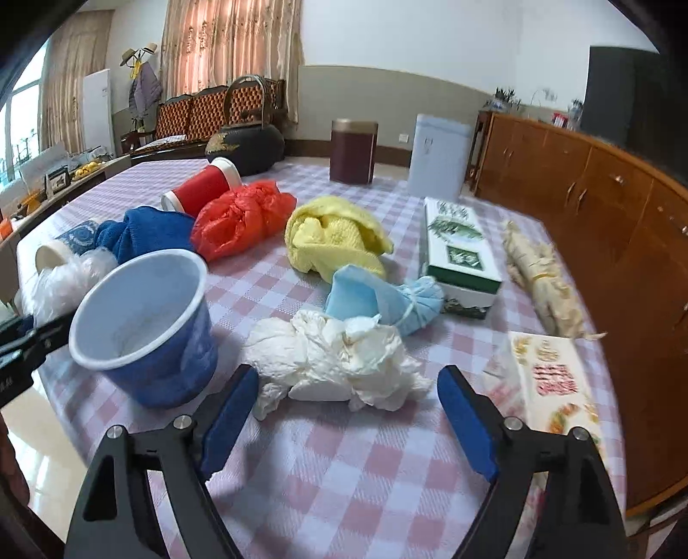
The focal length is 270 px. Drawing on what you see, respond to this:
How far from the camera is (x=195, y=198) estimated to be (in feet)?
0.74

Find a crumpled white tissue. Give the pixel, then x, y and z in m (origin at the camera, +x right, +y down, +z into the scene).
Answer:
(340, 357), at (-0.003, 0.026, 0.111)

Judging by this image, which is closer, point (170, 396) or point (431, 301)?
point (170, 396)

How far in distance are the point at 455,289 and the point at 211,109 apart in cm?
282.8

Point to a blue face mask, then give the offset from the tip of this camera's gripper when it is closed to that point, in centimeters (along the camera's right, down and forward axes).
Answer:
[379, 301], offset (1.6, -3.4, 0.5)

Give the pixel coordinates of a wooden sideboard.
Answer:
(602, 215)

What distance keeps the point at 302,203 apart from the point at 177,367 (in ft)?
0.86

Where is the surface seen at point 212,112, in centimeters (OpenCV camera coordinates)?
(-129.7, -178.1, 185.4)

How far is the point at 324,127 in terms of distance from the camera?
7.000ft

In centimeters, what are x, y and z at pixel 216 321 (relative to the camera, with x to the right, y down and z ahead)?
(-8.4, 1.6, 15.7)

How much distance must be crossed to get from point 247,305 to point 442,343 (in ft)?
0.43

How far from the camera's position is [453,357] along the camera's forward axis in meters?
0.15

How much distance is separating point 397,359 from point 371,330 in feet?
0.06

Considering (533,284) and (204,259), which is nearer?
(533,284)

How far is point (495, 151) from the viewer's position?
4.858 feet

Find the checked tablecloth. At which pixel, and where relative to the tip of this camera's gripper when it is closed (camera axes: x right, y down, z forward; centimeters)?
[344,473], offset (-0.2, 4.0, -3.4)

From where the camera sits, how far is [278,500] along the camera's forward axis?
0.08 metres

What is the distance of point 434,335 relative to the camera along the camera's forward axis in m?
0.16

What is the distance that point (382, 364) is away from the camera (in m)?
0.11

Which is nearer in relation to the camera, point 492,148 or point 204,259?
point 204,259

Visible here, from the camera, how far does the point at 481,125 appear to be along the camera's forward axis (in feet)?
5.74
